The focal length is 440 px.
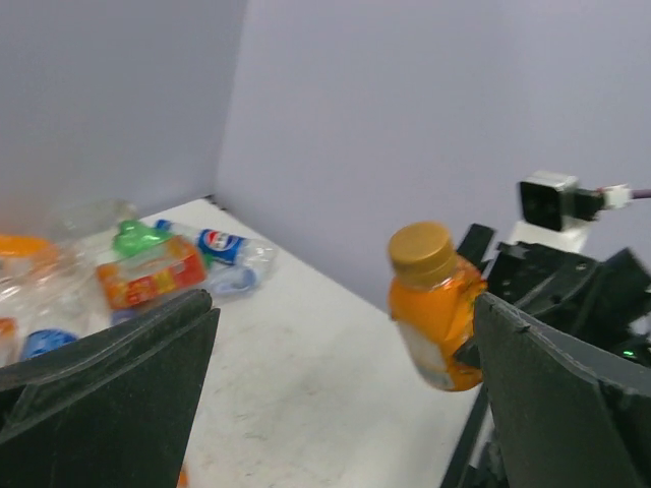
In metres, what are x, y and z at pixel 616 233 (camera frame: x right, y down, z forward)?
(0.479, -0.018, 0.686)

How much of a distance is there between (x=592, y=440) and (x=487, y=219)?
73.0cm

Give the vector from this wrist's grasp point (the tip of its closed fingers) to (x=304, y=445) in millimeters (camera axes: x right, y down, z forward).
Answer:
(-32, 247, 428)

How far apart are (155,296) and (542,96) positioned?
2.169 feet

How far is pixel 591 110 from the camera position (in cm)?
64.4

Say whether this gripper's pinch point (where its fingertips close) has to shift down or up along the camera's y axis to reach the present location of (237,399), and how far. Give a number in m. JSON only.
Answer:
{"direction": "down", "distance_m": 0.194}

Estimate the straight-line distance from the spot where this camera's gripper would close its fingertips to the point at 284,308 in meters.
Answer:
0.65

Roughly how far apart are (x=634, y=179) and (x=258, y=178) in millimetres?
705

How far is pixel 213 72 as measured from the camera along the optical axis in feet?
2.79

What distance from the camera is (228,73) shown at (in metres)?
0.89

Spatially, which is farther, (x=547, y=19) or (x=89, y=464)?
(x=547, y=19)

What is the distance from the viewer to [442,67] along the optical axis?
2.319 feet

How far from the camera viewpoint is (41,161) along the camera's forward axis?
26.16 inches

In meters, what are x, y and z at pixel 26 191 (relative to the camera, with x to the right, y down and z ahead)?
(-0.434, -0.076, 0.670)

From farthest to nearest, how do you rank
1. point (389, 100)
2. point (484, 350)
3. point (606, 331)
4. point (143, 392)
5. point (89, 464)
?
point (389, 100) > point (606, 331) > point (484, 350) > point (143, 392) > point (89, 464)

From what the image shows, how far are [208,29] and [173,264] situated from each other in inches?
16.83

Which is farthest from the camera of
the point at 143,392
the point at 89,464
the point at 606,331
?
the point at 606,331

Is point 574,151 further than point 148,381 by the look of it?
Yes

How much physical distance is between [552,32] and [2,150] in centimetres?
79.3

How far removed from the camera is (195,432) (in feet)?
1.82

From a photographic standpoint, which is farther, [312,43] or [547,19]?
[312,43]

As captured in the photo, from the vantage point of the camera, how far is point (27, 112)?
614 millimetres

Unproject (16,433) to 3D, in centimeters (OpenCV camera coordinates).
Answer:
(-4.6, 2.8, 6.8)

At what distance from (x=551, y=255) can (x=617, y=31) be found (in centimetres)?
48.8

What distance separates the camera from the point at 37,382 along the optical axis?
0.07 m

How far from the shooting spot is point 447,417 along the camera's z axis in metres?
0.68

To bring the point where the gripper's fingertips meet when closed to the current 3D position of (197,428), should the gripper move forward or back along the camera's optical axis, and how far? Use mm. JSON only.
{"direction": "forward", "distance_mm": 410}
